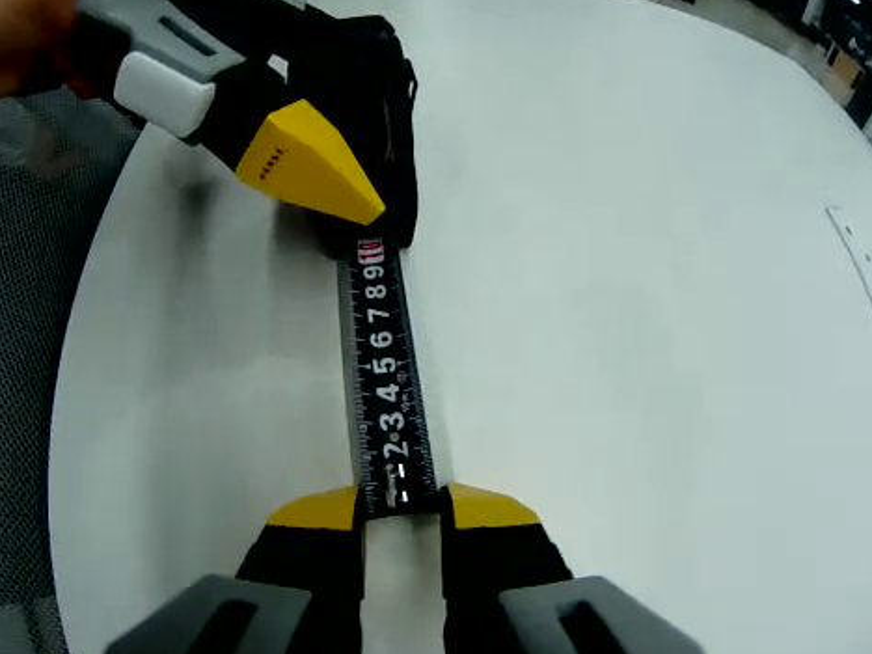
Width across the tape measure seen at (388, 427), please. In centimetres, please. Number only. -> 2.3
